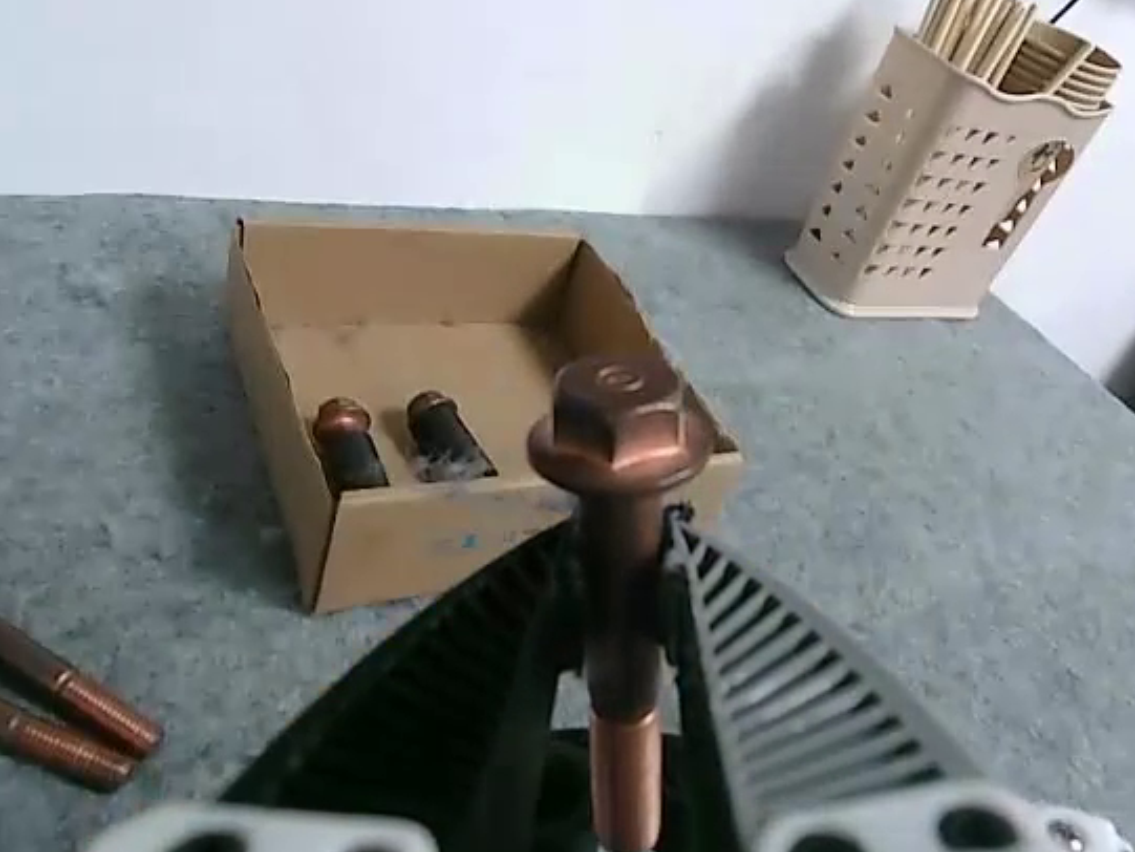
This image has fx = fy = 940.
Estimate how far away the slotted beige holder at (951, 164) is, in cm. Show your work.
Real size ≈ 16.0 cm
Edges: (882, 315), (992, 91)
Size in the image = √((992 − 882)² + (315 − 91)²) = 250 px
Depth = focal length × real size ÷ size in the image = 940 × 16.0 ÷ 250 = 60.2 cm
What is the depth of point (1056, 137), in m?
0.590
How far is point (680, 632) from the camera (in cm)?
11.0
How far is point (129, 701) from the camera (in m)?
0.262
